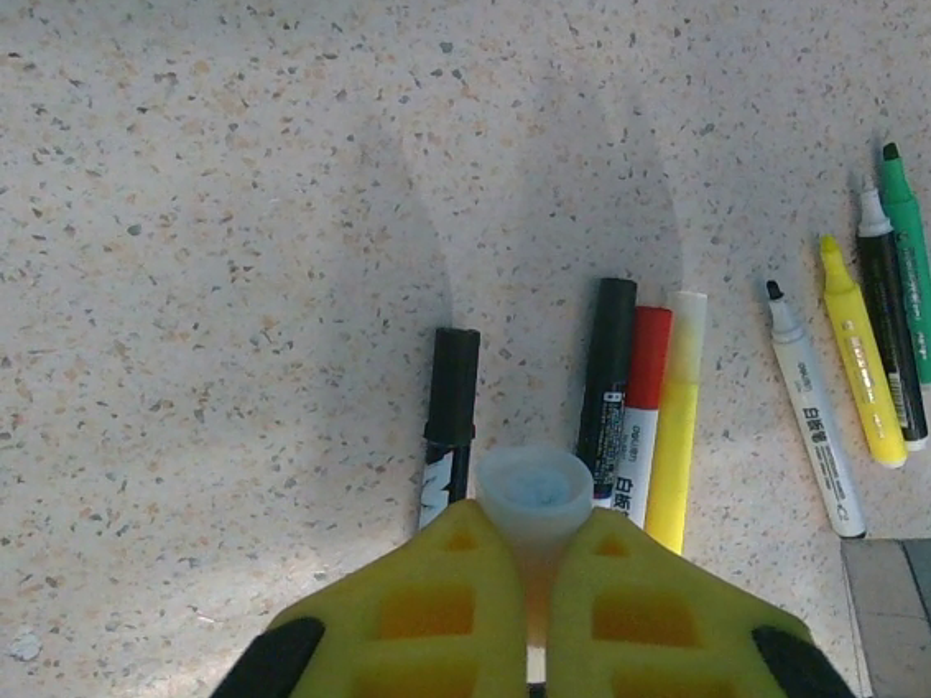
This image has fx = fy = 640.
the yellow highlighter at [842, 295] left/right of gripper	right
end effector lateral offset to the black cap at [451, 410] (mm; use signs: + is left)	28
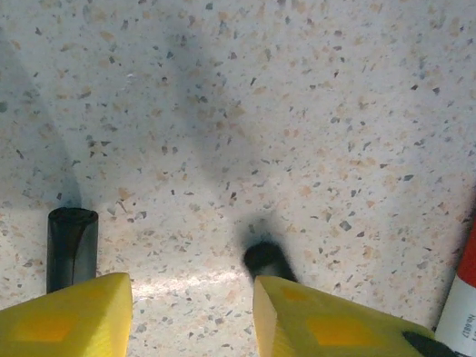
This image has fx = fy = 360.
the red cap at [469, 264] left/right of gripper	right
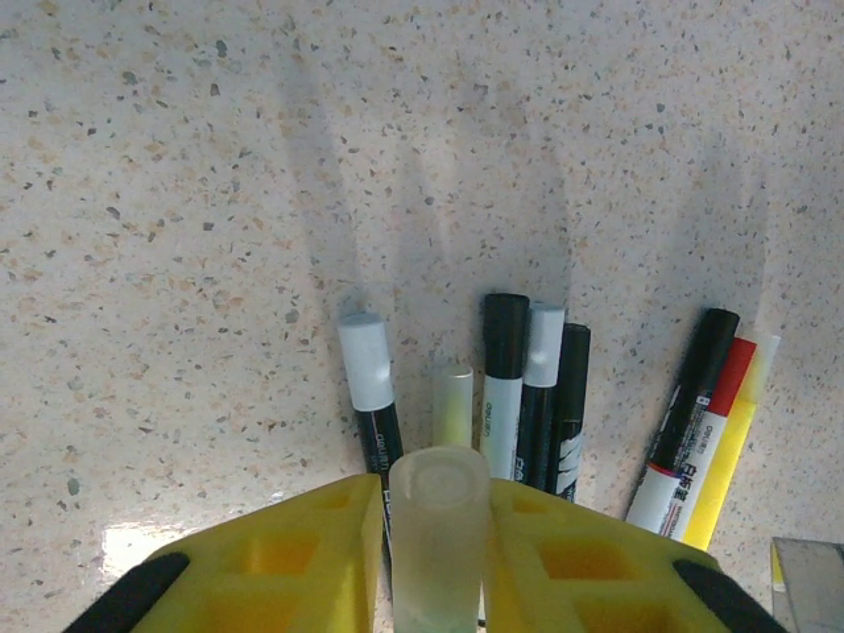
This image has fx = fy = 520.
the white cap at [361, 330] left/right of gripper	left
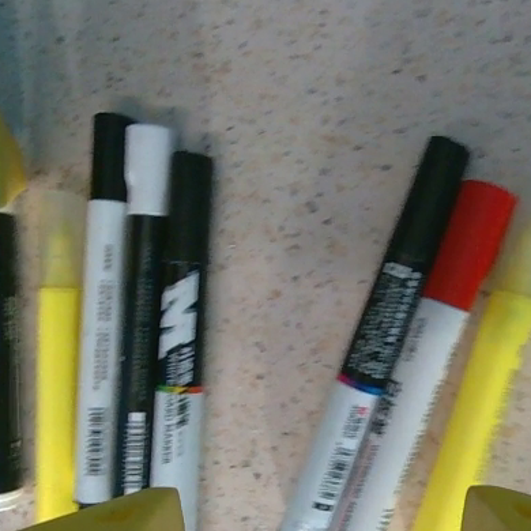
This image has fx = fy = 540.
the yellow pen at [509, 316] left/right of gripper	right
